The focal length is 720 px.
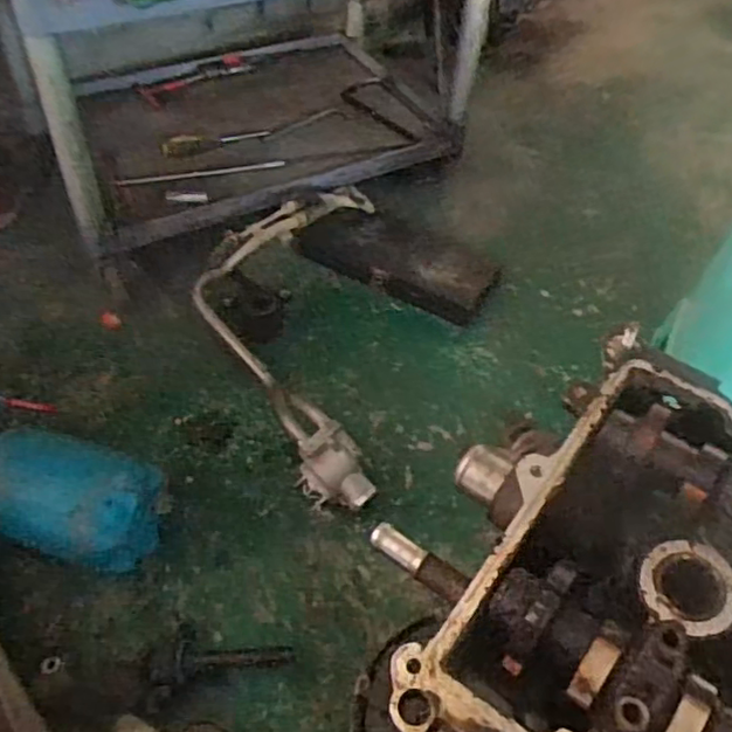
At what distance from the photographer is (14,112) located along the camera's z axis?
1.23m

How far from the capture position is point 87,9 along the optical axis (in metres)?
0.84

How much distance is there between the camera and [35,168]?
50.95 inches

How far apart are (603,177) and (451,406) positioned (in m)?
0.69

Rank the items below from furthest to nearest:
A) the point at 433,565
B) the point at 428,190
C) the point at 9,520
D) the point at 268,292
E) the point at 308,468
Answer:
the point at 428,190, the point at 268,292, the point at 308,468, the point at 9,520, the point at 433,565

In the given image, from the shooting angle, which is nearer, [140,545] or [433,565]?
[433,565]

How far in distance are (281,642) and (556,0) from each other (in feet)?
5.21

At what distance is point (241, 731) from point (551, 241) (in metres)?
0.95

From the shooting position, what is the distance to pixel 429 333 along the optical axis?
1.12m

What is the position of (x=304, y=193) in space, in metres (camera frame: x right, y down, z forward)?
(-0.101, -0.283, 1.185)

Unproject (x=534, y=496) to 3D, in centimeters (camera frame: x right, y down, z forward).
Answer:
(8.0, 6.1, 34.0)

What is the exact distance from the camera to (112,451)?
36.24 inches

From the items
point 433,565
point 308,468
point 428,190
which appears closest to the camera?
point 433,565

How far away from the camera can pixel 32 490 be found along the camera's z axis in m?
0.83

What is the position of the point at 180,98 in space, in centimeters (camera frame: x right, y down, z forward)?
(-33.7, -48.6, 131.4)

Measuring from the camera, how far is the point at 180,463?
36.71 inches

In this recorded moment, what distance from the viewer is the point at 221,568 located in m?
0.87

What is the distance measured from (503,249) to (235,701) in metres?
0.85

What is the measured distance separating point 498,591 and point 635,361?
14.3cm

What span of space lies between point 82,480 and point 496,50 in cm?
124.8

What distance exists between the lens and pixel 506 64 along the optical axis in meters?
1.59

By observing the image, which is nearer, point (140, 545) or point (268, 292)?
point (140, 545)

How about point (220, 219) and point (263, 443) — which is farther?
point (220, 219)
